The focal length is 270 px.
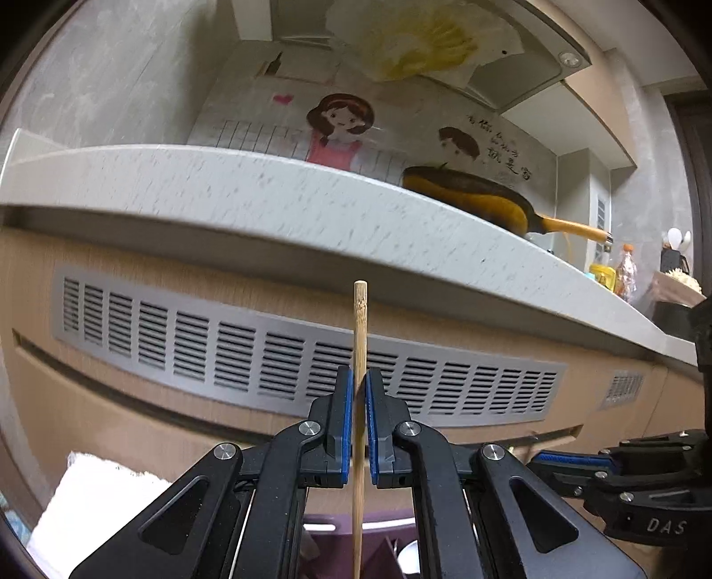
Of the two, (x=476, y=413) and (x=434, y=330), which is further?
(x=476, y=413)

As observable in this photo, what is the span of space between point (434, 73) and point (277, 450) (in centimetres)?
100.5

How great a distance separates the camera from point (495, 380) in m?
0.241

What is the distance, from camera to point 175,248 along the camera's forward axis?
0.169 meters

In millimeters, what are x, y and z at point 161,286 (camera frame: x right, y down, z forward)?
(-150, -11, 171)

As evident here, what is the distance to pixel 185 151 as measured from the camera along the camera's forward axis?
13.8cm

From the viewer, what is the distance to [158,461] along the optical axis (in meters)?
0.189

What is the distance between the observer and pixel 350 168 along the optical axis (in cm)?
72.7

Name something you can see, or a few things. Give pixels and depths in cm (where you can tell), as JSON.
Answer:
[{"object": "purple utensil holder", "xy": [320, 528], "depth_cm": 13.5}, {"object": "wooden chopstick", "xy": [360, 329]}]

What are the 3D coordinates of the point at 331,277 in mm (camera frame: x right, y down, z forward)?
(-19, -17, 196)

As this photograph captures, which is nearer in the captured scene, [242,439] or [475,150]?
[242,439]

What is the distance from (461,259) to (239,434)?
0.238 m

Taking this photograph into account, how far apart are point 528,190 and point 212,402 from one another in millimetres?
1149

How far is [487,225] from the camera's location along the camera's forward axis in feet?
0.615

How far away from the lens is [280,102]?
2.132 feet

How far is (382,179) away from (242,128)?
17.90 inches

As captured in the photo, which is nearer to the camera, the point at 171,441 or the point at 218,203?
the point at 218,203

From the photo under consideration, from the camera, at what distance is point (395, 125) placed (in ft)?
2.386
